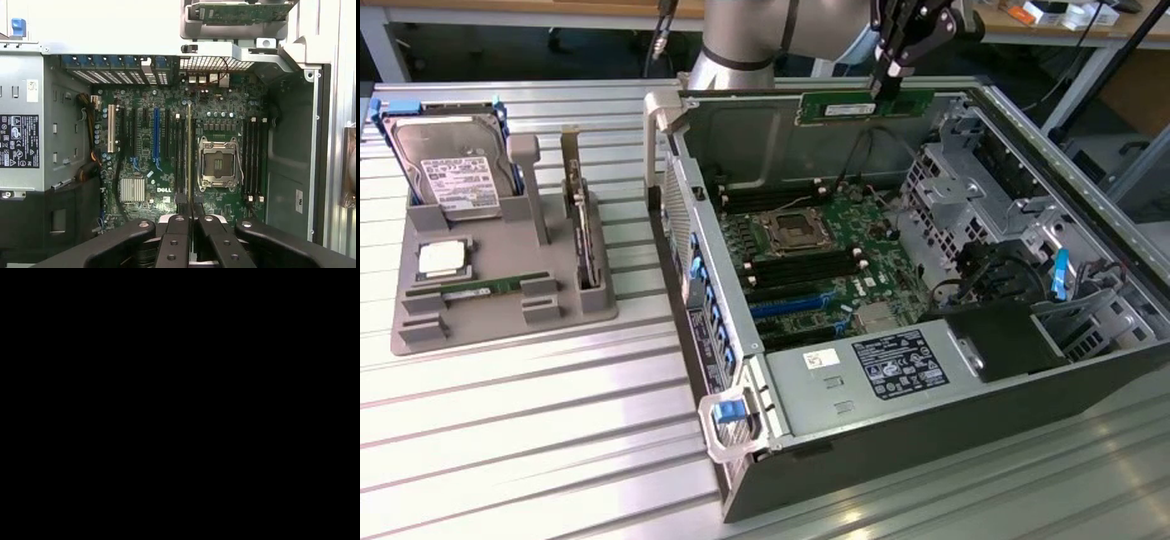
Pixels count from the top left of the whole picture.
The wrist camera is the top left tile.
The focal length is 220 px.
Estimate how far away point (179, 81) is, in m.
0.40
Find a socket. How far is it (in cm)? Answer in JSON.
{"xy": [218, 163], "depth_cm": 40.6}
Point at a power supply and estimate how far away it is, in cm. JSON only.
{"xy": [22, 140], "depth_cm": 26.0}
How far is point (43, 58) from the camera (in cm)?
25.8
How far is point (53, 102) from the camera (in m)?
0.28
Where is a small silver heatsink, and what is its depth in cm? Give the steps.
Position in the image: (133, 189)
Edges: (120, 190), (144, 190)
Size in the image = 144 − 120 = 24 px
True size ≈ 4.4 cm
Distance from the camera = focal length × true size / size in the image = 220 × 4.4 / 24 = 40.3 cm
